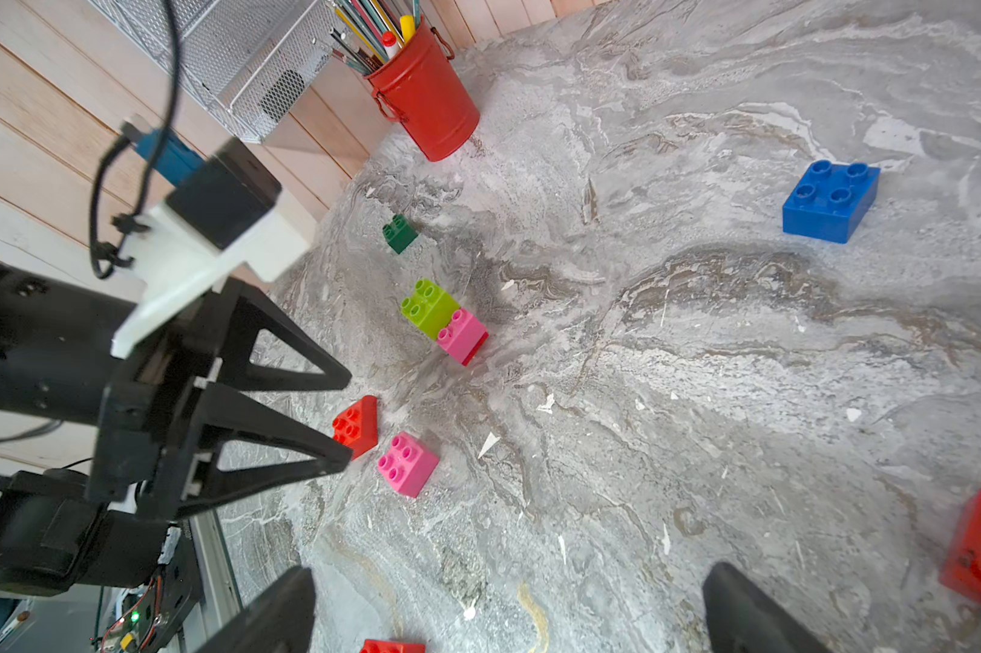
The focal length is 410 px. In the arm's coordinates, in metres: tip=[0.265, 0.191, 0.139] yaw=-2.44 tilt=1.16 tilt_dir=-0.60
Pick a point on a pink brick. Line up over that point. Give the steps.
Pink brick: pixel (408, 464)
Spot straight below the gripper: (661, 628)
Error right in the picture ≈ -0.155 m
Error up in the picture ≈ 0.096 m
Picture right, in the arm's axes = (cos(yaw), sin(yaw)) = (cos(-2.44), sin(-2.44)) = (-0.764, -0.645)
Picture up, in the arm's axes = (-sin(yaw), cos(yaw)) = (0.645, -0.764)
Move = error right × picture right + error up × picture up = -0.155 × (-0.764, -0.645) + 0.096 × (0.645, -0.764) = (0.180, 0.027) m
New position = tip + move = (0.265, 0.191) + (0.180, 0.027) = (0.445, 0.218) m
Distance to move = √(0.180² + 0.027²) = 0.182 m
Lined up before the move (within 0.02 m)? 0.182 ≥ 0.02, so no
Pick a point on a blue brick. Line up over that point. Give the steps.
Blue brick: pixel (832, 198)
Spot straight below the gripper: (661, 628)
Error right in the picture ≈ 0.131 m
Error up in the picture ≈ 0.176 m
Picture right, in the arm's axes = (cos(yaw), sin(yaw)) = (cos(-2.44), sin(-2.44)) = (-0.764, -0.645)
Picture up, in the arm's axes = (-sin(yaw), cos(yaw)) = (0.645, -0.764)
Move = error right × picture right + error up × picture up = 0.131 × (-0.764, -0.645) + 0.176 × (0.645, -0.764) = (0.013, -0.219) m
New position = tip + move = (0.265, 0.191) + (0.013, -0.219) = (0.278, -0.028) m
Distance to move = √(0.013² + (-0.219)²) = 0.219 m
Lined up before the move (within 0.02 m)? 0.219 ≥ 0.02, so no
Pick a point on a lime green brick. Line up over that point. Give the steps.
Lime green brick: pixel (428, 308)
Spot straight below the gripper: (661, 628)
Error right in the picture ≈ -0.116 m
Error up in the picture ≈ 0.185 m
Picture right, in the arm's axes = (cos(yaw), sin(yaw)) = (cos(-2.44), sin(-2.44)) = (-0.764, -0.645)
Picture up, in the arm's axes = (-sin(yaw), cos(yaw)) = (0.645, -0.764)
Move = error right × picture right + error up × picture up = -0.116 × (-0.764, -0.645) + 0.185 × (0.645, -0.764) = (0.208, -0.067) m
New position = tip + move = (0.265, 0.191) + (0.208, -0.067) = (0.473, 0.124) m
Distance to move = √(0.208² + (-0.067)²) = 0.219 m
Lined up before the move (within 0.02 m)? 0.219 ≥ 0.02, so no
